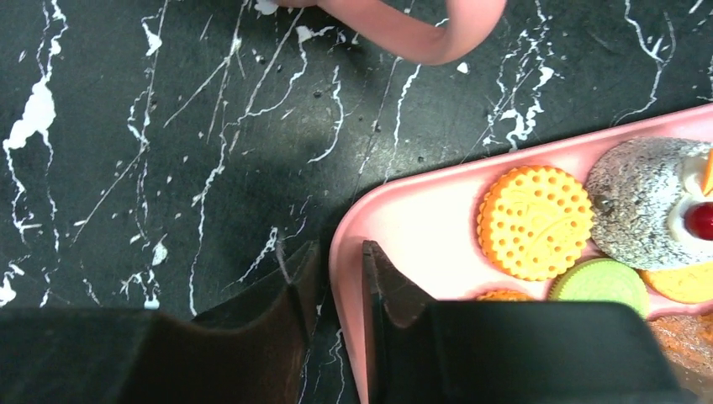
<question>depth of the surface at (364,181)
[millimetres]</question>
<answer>roughly 153 mm</answer>
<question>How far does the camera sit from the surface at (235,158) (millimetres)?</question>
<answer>roughly 146 mm</answer>
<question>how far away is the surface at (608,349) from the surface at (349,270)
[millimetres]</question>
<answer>roughly 123 mm</answer>
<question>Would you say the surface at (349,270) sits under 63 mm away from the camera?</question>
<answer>nope</answer>
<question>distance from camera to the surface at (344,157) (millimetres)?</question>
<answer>roughly 151 mm</answer>
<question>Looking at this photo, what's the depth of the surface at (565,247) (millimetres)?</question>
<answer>roughly 150 mm</answer>
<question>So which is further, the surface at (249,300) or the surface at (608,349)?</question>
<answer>the surface at (249,300)</answer>
